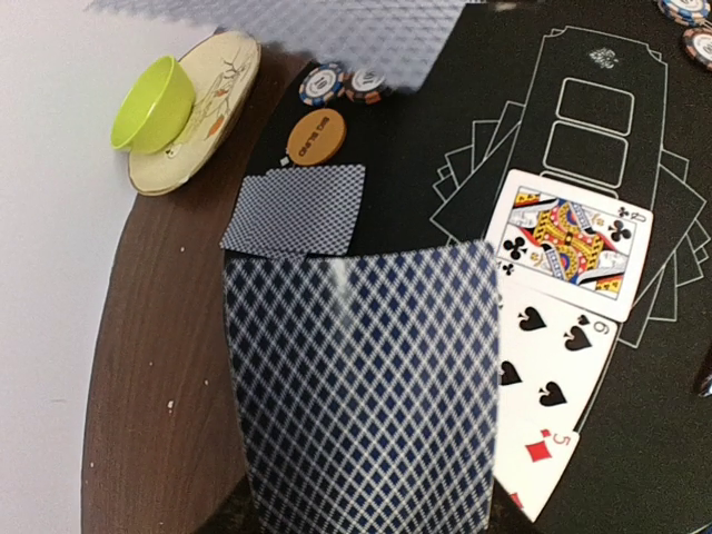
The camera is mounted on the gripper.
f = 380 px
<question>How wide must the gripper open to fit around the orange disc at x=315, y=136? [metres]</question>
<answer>Just about 0.049 metres.</answer>
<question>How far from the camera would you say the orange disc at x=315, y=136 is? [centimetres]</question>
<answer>Depth: 25.8 centimetres.</answer>
